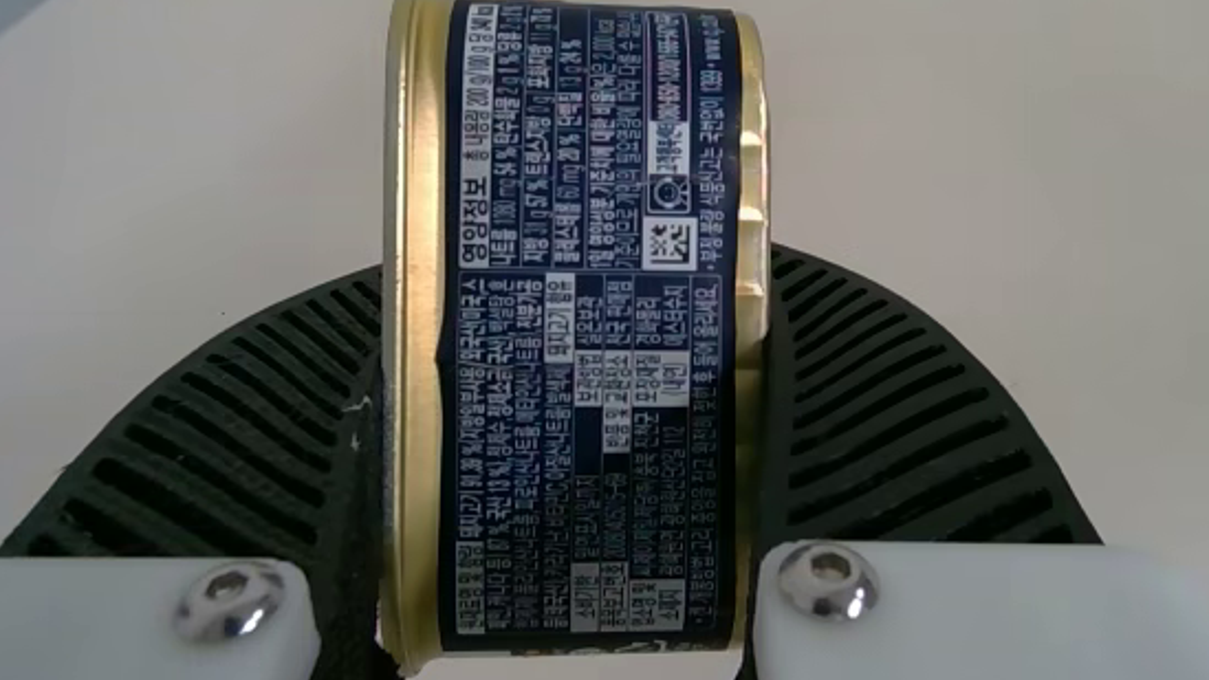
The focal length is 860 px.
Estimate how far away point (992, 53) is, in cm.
37.3
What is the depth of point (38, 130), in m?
0.386
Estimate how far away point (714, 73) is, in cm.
10.9
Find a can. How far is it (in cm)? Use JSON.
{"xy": [575, 207], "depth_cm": 10.6}
